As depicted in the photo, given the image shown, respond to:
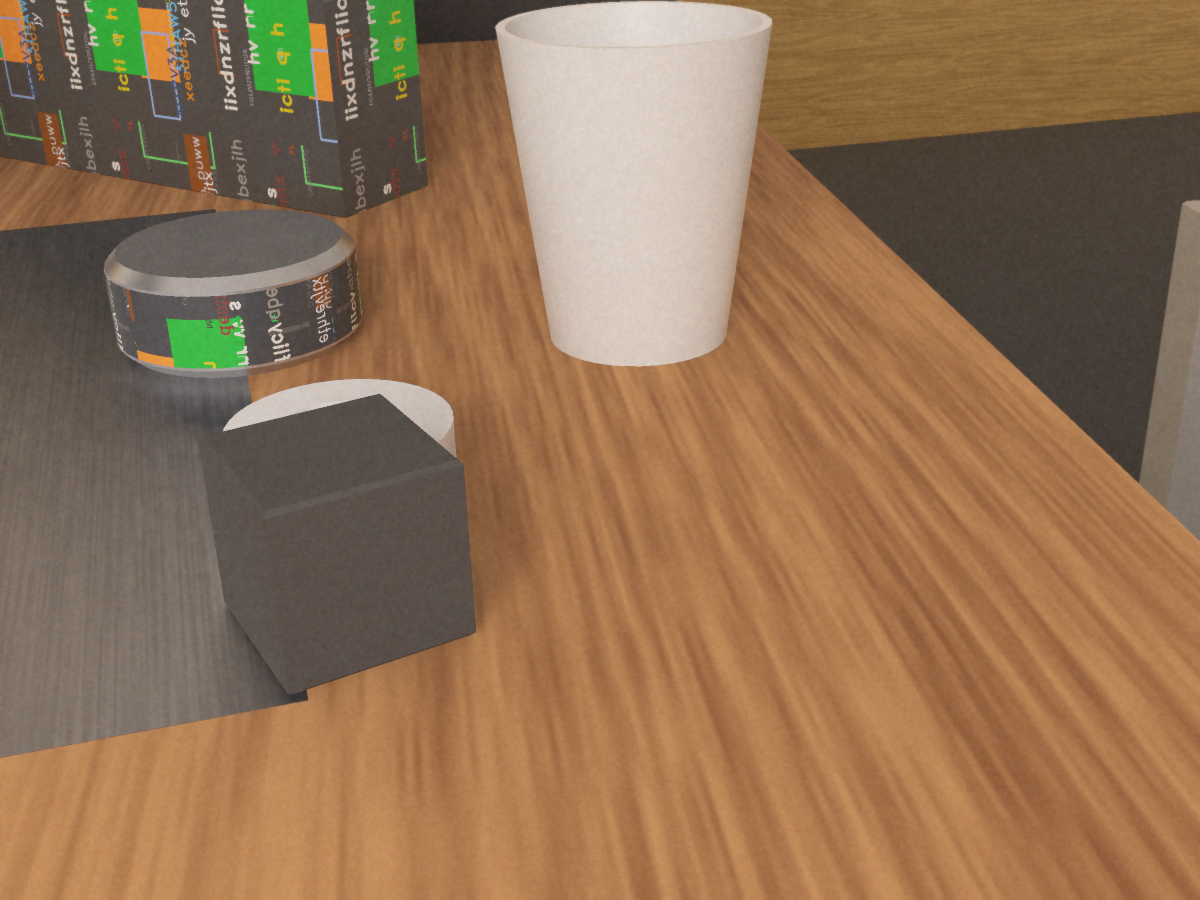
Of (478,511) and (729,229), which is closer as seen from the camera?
(478,511)

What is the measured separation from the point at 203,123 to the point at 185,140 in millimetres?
17

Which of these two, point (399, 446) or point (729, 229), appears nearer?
point (399, 446)

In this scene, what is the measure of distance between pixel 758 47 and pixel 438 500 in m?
0.204

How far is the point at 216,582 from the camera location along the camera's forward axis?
360 mm

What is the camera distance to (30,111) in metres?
0.733

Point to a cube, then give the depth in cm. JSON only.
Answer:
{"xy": [340, 538], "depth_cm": 30.6}

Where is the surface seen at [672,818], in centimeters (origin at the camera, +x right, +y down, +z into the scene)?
(1.4, 7.1, 27.6)

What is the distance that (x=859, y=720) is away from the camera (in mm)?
303

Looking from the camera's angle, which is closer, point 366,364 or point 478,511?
point 478,511

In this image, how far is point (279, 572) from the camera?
30.2 centimetres

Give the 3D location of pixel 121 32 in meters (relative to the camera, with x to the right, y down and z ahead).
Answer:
(-0.224, -0.195, 0.674)

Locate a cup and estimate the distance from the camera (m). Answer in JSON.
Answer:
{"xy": [636, 168], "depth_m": 0.442}

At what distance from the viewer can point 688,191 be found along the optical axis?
0.450 meters

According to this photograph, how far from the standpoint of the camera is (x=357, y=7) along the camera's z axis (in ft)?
2.034

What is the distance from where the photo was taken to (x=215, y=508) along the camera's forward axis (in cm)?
33.2

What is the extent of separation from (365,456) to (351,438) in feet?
0.035

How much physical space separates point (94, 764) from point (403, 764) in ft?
0.210

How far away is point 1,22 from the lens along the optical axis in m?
0.718
